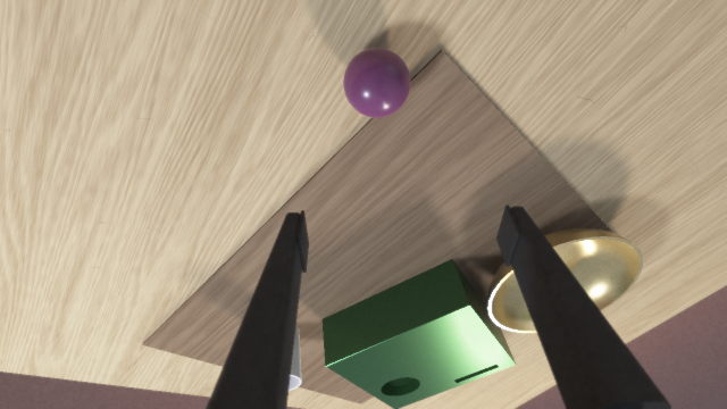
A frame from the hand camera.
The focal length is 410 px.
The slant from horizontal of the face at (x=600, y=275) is 44°.
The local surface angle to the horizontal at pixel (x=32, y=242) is 0°.
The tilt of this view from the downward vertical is 42°.
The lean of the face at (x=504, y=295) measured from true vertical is 51°.
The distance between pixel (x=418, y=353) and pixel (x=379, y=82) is 11 inches.
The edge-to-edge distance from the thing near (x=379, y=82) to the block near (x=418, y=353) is 7 inches.
